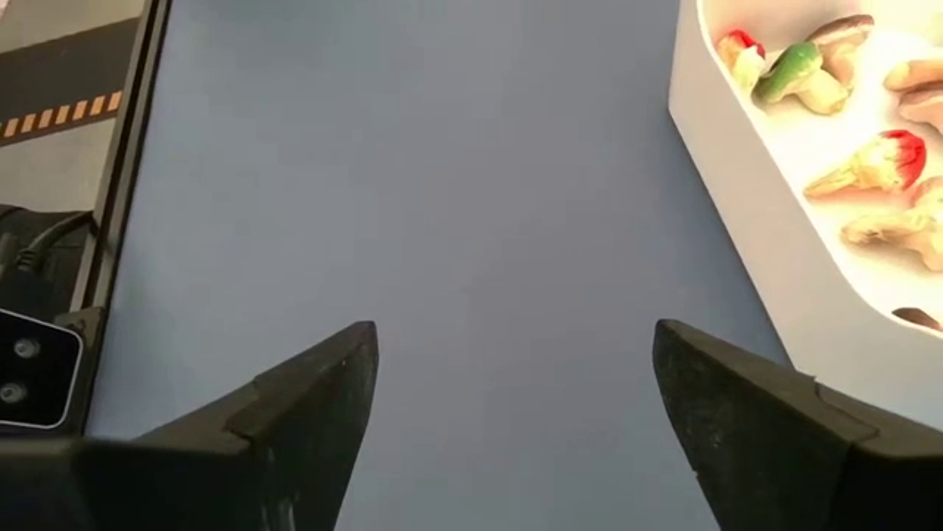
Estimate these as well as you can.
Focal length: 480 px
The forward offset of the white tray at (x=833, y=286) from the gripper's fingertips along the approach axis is 2.8cm.
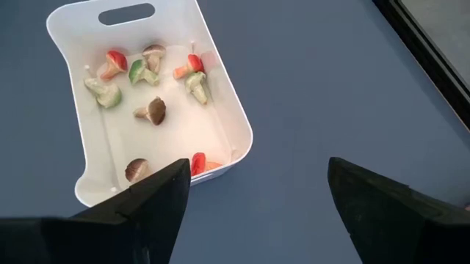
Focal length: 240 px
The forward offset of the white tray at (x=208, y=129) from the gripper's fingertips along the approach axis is 16.1cm.
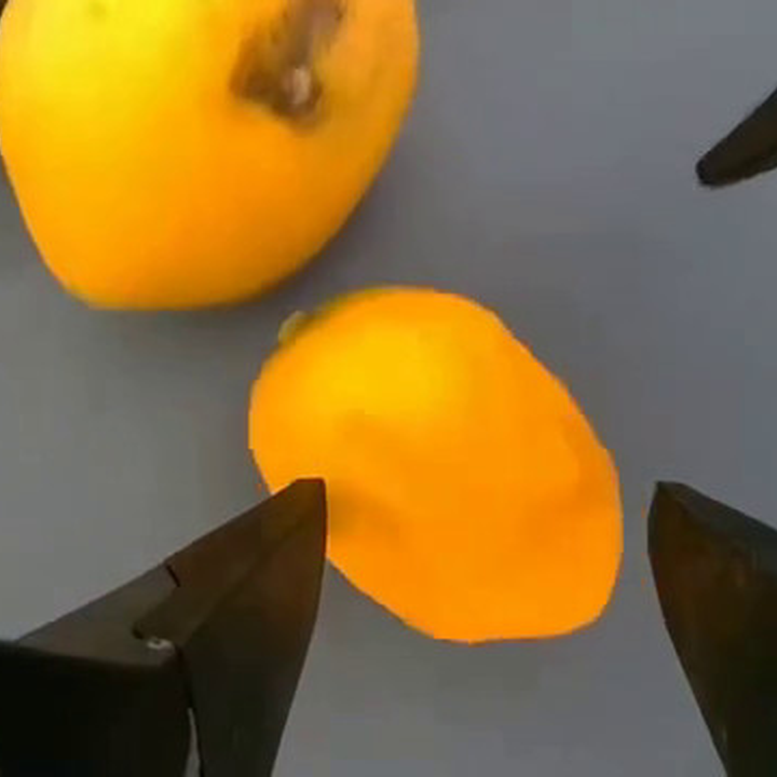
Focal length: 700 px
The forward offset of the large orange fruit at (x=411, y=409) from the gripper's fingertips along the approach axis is 0.6cm.
